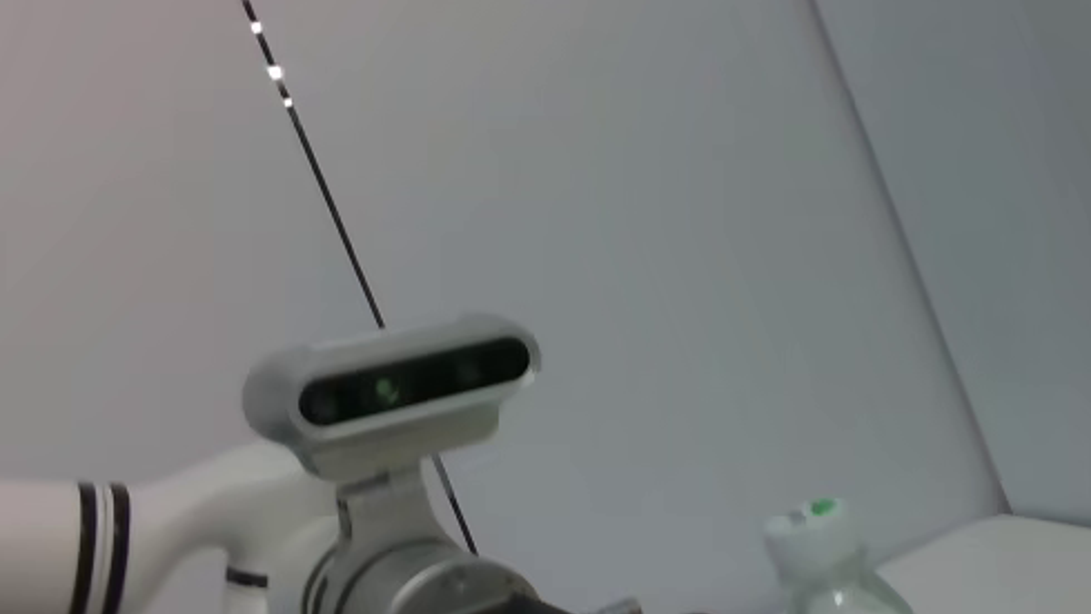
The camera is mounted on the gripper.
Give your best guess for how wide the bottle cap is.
3.0 cm
